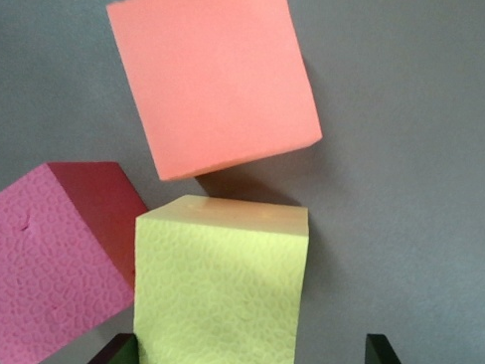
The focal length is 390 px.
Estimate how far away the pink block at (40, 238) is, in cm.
13.9
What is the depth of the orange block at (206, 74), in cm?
13.5
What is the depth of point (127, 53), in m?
0.131
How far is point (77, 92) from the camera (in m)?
0.191
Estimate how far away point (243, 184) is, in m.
0.194
